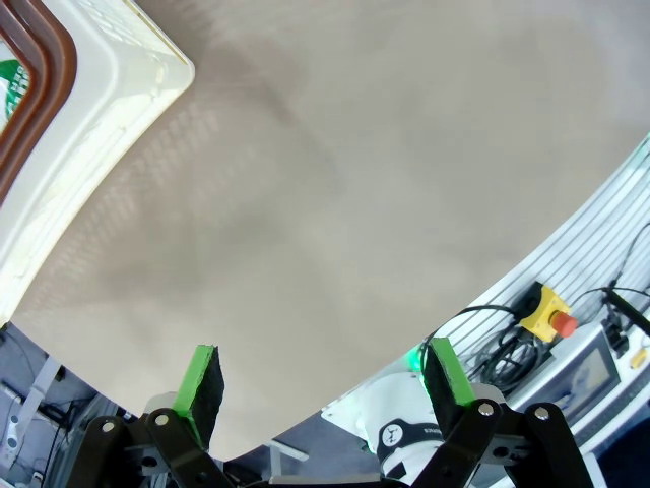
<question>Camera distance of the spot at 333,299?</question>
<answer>Somewhere near 372 millimeters.</answer>
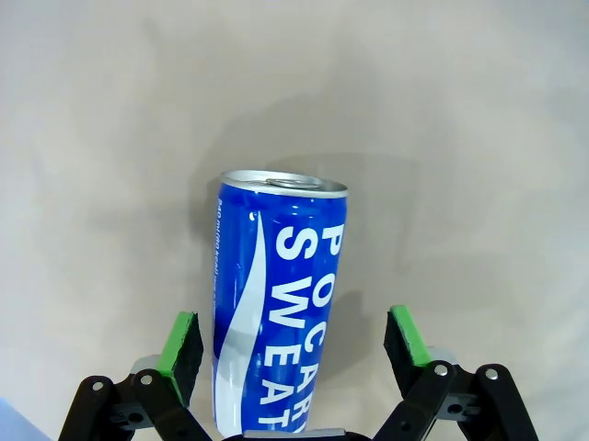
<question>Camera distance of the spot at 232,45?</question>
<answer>Somewhere near 137 millimeters.</answer>
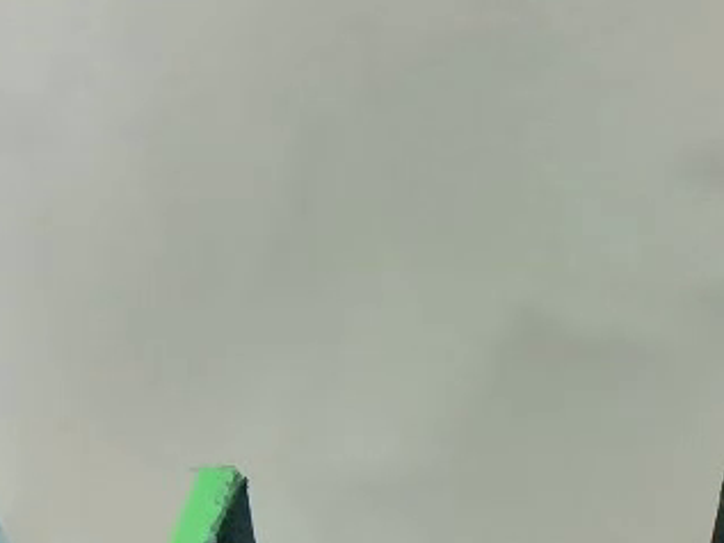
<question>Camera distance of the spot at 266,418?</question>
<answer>Somewhere near 328 millimeters.</answer>
